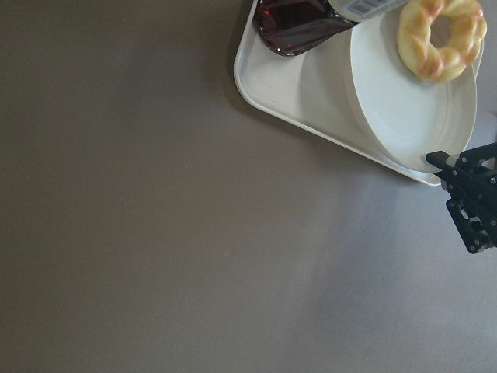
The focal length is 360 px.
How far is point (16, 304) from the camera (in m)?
0.267
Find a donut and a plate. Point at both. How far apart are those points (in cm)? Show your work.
Donut: at (437, 65), depth ≈ 38.7 cm
Plate: at (413, 116), depth ≈ 42.1 cm
Gap across the image ≈ 5.0 cm
Depth gap = 42.1 - 38.7 = 3.4 cm
Straight-line distance = √(gap across the image² + depth gap²) = √(5.0² + 3.4²) = 6.0 cm
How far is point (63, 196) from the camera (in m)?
0.276
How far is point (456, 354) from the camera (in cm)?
49.5
